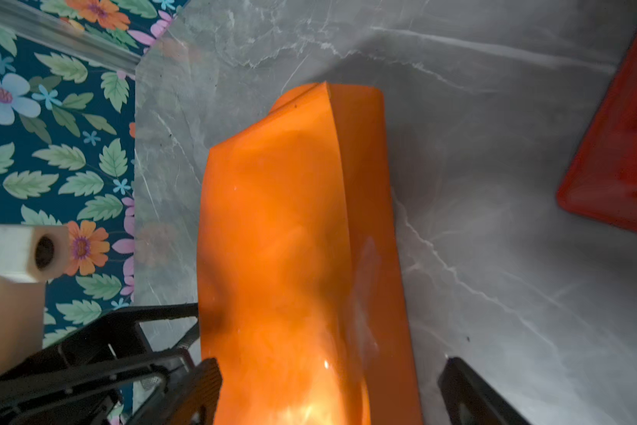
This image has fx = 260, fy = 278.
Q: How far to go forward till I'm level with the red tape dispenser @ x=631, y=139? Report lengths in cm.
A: 4.2 cm
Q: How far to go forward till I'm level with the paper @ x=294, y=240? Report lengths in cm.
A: 5.1 cm
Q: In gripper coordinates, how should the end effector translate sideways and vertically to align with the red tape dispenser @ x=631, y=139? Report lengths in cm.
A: Right: 12.1 cm, up: 6.9 cm
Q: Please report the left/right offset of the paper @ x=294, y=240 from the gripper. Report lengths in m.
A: Left: 0.016 m
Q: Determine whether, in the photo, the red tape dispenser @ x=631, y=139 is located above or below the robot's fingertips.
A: Above
